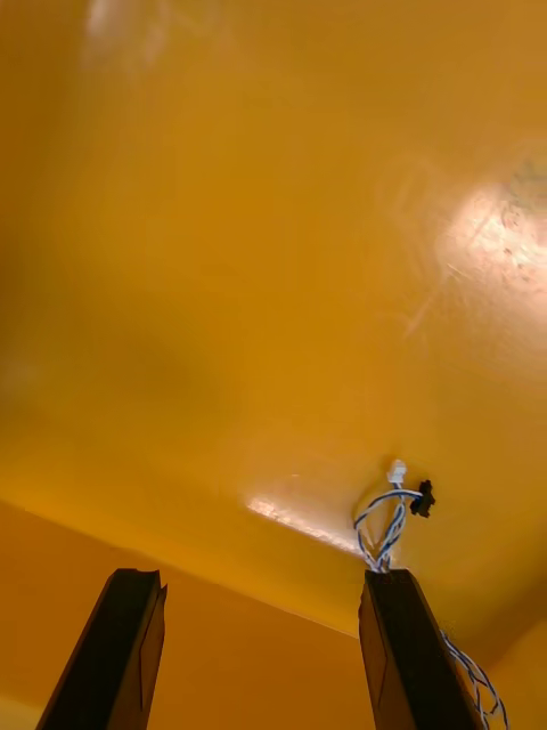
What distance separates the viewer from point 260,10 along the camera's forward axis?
4.83 inches

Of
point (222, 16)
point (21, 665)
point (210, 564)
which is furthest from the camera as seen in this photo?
point (210, 564)

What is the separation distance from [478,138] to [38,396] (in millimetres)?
175

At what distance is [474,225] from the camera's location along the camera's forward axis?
0.473 ft

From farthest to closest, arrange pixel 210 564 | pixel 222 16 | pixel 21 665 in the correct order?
pixel 210 564 → pixel 21 665 → pixel 222 16

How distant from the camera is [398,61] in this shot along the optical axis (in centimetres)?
12.7

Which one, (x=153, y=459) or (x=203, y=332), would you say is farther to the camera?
(x=153, y=459)

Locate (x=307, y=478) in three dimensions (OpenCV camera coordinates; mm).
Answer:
(18, 46, 184)

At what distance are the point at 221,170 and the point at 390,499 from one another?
0.465ft

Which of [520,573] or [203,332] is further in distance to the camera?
[520,573]

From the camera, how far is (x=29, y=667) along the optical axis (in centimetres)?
14.9

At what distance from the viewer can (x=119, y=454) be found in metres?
0.180

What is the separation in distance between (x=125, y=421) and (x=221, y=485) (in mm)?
47

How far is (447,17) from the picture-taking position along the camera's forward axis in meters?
0.123

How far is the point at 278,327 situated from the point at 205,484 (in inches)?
2.90

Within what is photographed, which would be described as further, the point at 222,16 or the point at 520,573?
the point at 520,573

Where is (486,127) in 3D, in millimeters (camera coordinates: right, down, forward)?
(67, -71, 133)

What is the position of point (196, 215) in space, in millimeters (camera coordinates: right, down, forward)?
(-22, -48, 144)

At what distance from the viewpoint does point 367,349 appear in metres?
0.162

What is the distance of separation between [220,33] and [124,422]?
0.434 feet

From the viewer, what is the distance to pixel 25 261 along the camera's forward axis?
15.1 centimetres

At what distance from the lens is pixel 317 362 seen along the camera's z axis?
0.537ft

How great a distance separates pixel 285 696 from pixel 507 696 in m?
0.119
